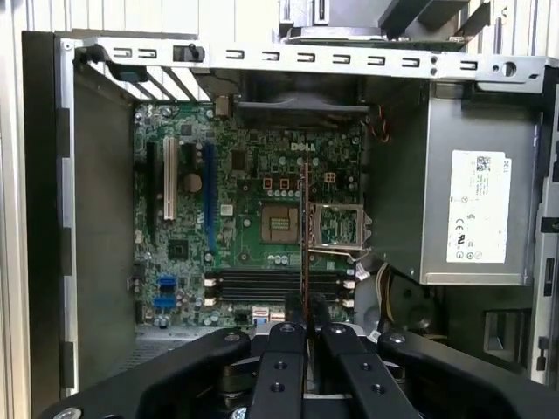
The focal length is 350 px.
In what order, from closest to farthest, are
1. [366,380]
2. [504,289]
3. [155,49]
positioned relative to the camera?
1. [366,380]
2. [155,49]
3. [504,289]

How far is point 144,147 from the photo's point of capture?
14.50 inches

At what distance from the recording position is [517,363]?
0.833 ft

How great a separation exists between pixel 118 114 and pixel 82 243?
136mm

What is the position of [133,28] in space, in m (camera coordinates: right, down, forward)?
(-0.158, -0.199, 0.366)

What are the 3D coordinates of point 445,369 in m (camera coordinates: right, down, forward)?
(0.045, 0.042, 0.093)

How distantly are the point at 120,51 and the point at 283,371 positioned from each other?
0.21m

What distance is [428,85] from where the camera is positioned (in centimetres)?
23.2

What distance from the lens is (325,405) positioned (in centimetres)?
8.3

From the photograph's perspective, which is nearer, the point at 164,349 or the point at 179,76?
the point at 179,76

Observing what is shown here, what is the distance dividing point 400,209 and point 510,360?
13.5 centimetres

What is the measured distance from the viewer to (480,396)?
0.09 m

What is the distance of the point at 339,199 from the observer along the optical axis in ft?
1.24

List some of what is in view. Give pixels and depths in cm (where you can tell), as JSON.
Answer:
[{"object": "power supply", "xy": [476, 205], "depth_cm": 23.9}, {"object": "ram", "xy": [304, 236]}]

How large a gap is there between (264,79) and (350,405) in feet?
0.67

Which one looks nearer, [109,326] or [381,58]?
[381,58]

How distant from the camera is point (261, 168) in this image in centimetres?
37.5

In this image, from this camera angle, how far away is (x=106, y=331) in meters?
0.32
